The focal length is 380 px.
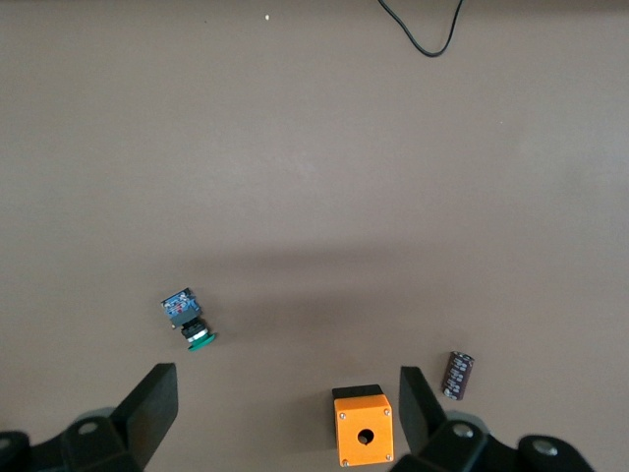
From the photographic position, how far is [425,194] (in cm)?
53.6

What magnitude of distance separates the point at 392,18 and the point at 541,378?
57.0 centimetres

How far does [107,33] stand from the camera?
1.591ft

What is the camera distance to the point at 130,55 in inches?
19.26

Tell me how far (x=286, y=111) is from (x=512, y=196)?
34.3 centimetres

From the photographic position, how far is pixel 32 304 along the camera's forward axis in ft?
1.667

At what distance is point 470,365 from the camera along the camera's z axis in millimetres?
543

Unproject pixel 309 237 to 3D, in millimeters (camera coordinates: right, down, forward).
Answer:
(-11, 0, 528)

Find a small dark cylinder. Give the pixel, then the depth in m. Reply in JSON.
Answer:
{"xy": [458, 375], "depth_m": 0.546}

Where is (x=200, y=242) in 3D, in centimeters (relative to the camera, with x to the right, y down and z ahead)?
(-15.8, 0.7, 51.8)

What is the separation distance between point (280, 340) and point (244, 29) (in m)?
0.425

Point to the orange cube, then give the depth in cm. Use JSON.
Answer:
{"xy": [365, 431], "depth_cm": 51.0}

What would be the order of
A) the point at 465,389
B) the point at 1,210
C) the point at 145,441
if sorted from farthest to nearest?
the point at 465,389, the point at 1,210, the point at 145,441

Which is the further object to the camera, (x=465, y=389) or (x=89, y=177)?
(x=465, y=389)

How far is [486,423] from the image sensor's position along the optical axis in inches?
22.74

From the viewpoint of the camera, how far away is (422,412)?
0.116 meters

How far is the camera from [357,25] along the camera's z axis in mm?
508

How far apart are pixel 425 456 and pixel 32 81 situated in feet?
1.995

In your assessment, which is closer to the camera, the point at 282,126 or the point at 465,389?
the point at 282,126
